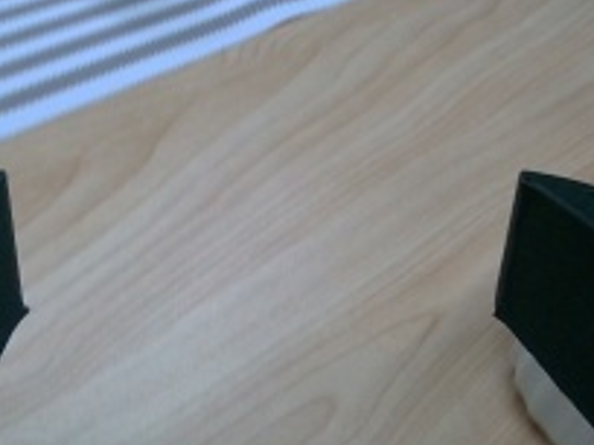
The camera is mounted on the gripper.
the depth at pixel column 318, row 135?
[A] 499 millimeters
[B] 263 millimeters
[B]
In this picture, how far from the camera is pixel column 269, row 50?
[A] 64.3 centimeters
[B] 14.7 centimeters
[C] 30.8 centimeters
[C]
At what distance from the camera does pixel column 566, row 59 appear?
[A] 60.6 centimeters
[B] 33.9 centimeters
[B]
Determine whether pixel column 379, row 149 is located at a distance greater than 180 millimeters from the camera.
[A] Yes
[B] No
[A]
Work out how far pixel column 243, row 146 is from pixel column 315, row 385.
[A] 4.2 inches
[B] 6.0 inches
[A]
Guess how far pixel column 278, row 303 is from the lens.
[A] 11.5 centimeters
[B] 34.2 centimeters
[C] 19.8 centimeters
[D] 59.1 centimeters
[C]
